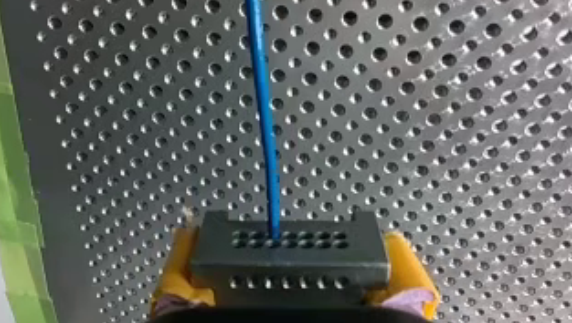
Point 549,210 lies at roughly 14.9 inches from the camera.
The Euclidean distance from point 287,152 to point 139,166 measures 4.4 inches.
Between point 390,152 and point 108,280, the greater distance from the camera belongs to point 108,280.
The distance of point 108,280 from point 390,152 is about 10.6 inches.
In camera coordinates, point 540,230 has a depth of 15.3 inches.
Point 540,230 and point 196,135 sit about 9.8 inches from each other.
The distance between the lens and point 139,166 is 15.7 inches.
